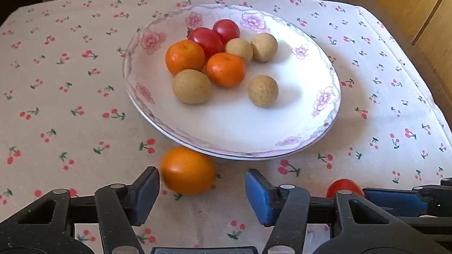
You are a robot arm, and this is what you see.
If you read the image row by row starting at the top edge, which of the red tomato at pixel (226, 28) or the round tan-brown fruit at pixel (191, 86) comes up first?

the red tomato

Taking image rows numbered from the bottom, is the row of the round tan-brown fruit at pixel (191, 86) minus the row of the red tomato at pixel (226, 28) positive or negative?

negative

